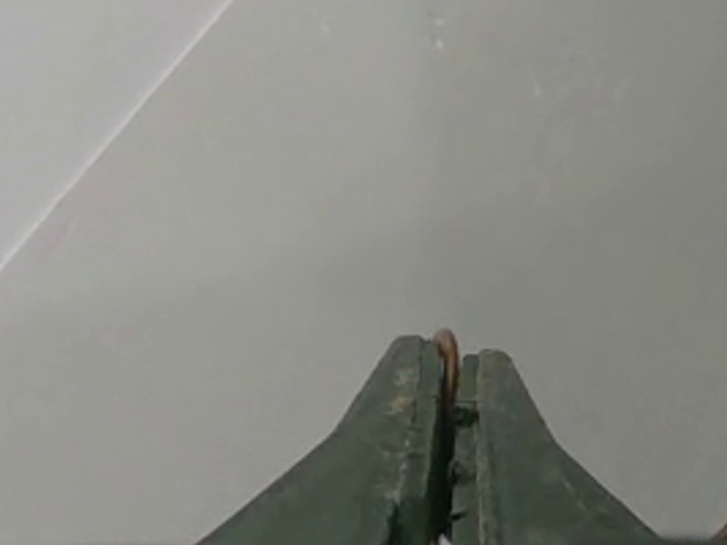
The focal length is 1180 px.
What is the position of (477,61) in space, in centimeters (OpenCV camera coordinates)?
(8.0, -14.7, 81.0)

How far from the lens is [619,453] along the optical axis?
86.1 centimetres

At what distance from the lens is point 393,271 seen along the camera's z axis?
79.1 centimetres

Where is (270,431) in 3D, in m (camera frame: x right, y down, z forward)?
(-0.057, 0.100, 0.761)

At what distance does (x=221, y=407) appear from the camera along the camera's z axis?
0.749 m

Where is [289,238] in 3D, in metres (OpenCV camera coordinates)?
(-0.046, -0.023, 0.762)

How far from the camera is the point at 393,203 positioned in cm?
78.9

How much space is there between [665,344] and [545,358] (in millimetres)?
105

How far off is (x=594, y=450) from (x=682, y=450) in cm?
7.9

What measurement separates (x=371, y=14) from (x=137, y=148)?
180 mm

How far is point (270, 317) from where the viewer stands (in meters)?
0.759

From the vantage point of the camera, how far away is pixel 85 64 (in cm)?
71.0

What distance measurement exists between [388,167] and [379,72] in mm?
64

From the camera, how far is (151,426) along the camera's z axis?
733 mm

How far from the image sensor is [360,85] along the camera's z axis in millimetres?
778

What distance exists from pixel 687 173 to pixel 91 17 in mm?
448

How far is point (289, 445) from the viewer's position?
0.766 meters

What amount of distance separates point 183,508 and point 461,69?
0.341 meters
